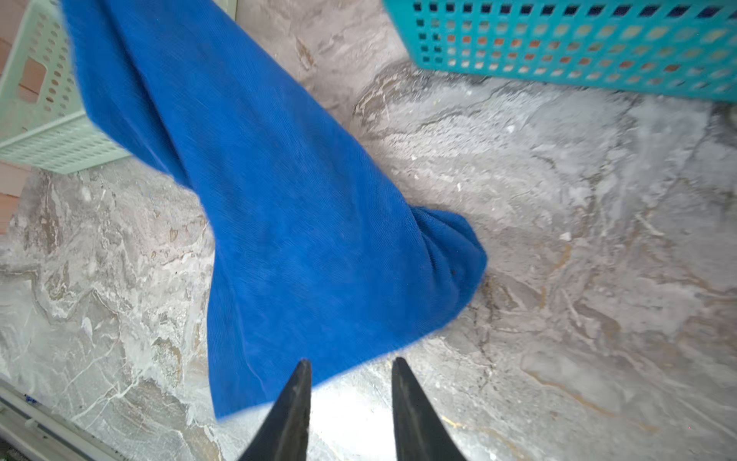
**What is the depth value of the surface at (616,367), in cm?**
15.5

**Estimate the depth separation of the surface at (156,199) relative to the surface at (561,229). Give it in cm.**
14.2

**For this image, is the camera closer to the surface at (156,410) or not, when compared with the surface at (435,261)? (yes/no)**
no

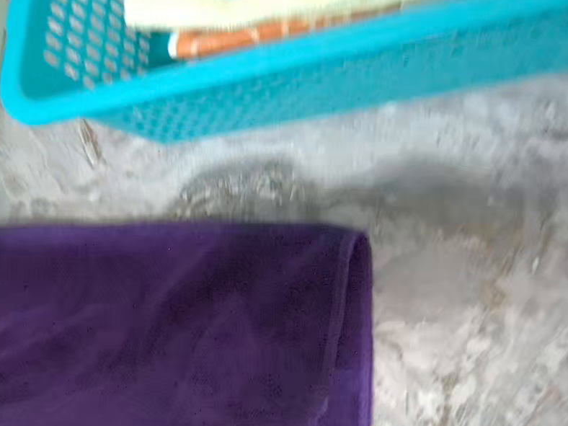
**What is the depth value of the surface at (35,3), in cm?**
28.1

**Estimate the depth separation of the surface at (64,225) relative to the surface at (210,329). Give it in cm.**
6.4

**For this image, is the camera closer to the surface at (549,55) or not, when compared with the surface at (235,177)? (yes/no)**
yes

